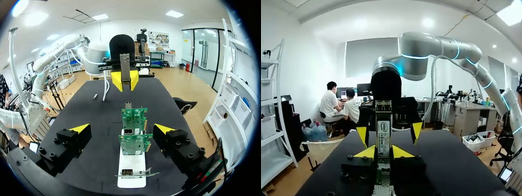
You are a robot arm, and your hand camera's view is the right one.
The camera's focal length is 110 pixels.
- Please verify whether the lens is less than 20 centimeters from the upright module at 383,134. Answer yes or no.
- Yes
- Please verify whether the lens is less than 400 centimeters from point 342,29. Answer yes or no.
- Yes
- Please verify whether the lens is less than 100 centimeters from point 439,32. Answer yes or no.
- No
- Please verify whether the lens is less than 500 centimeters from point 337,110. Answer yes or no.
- Yes
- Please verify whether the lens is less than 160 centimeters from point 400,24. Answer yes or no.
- No
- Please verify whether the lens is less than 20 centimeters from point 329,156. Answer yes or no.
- No
